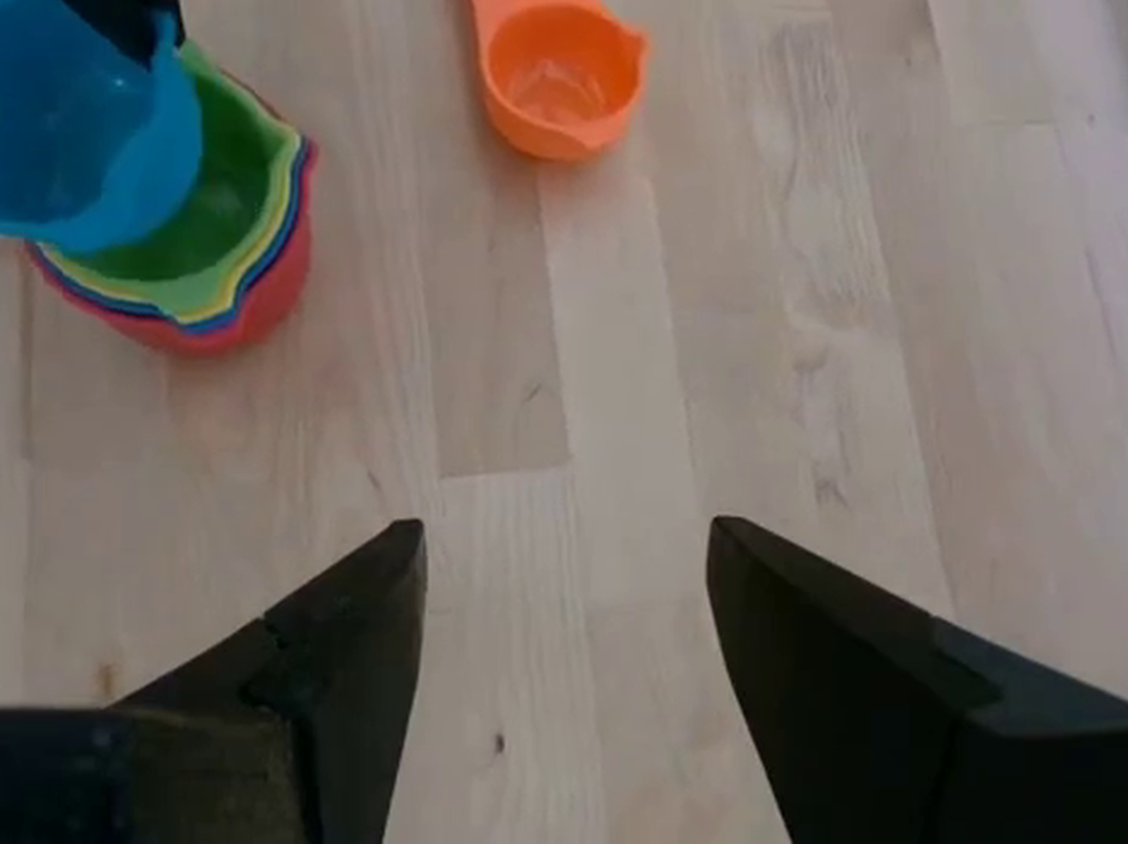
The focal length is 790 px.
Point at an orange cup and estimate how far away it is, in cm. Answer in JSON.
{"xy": [564, 58], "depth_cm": 30.9}
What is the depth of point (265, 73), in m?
0.304
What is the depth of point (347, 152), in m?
0.302
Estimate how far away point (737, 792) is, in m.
0.272
